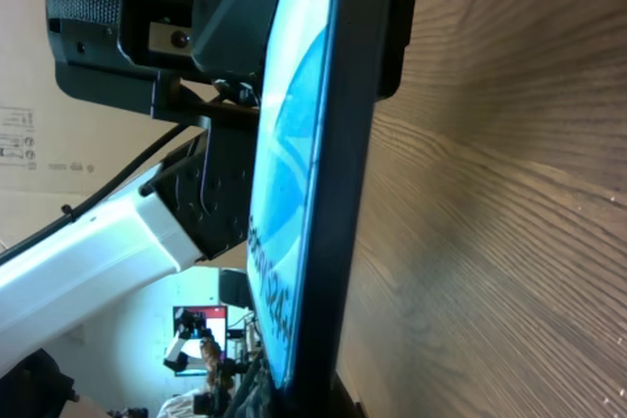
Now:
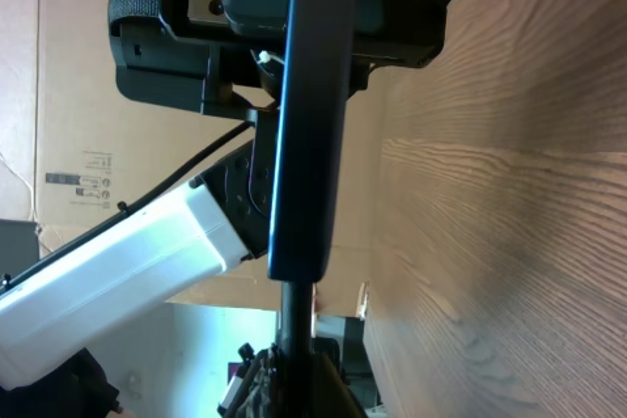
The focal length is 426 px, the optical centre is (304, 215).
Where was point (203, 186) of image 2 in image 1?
[154, 194]
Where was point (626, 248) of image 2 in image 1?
[546, 254]
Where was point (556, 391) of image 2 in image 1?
[481, 365]
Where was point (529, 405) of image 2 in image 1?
[457, 374]
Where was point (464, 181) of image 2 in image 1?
[405, 158]
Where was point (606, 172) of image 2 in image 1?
[535, 181]
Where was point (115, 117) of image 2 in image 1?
[33, 68]
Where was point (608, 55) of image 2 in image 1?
[544, 69]
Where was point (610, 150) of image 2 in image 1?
[540, 161]
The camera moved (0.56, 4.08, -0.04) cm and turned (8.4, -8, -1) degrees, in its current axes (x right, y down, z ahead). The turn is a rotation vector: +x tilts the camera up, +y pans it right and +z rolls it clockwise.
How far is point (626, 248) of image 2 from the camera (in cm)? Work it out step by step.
Same point in image 1: (546, 254)
Lens distortion: small
Without the rotation = (546, 254) rotated by (-8.4, 8, 1) degrees = (639, 331)
Disparity in y = 331 − 248 = 83 px
Pixels from centre = 331 − 215 = 116 px
Depth = (focal length × move down − pixels from centre × move ahead) / disparity = (426 × 4.08 − 116 × (-0.04)) / 83 = (1738.08 − (-4.64)) / 83 = 1742.72 / 83 = 21.0 cm
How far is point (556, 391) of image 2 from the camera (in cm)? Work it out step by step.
Same point in image 1: (481, 365)
Lens distortion: small
Without the rotation = (481, 365) rotated by (-8.4, 8, 1) degrees = (568, 459)
Disparity in y = 459 − 391 = 68 px
Pixels from centre = 459 − 215 = 244 px
Depth = (focal length × move down − pixels from centre × move ahead) / disparity = (426 × 4.08 − 244 × (-0.04)) / 68 = (1738.08 − (-9.76)) / 68 = 1747.84 / 68 = 25.7 cm
